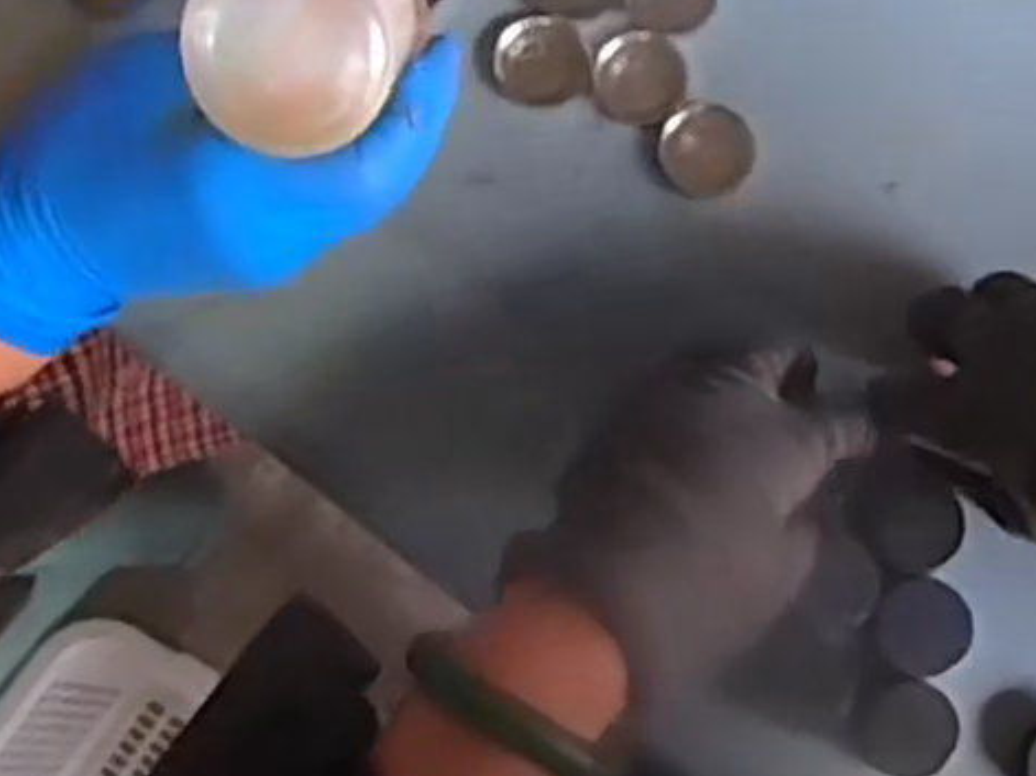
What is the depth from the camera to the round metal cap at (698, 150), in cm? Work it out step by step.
Edge pixels: (653, 151), (756, 151)
Physical size parallel to the image plane: about 3.7 cm
Apparent size = 756 - 653 = 103 px
Focal length: about 1480 px
Depth = focal length * physical size / apparent size = 1480 * 3.7 / 103 = 53.2 cm
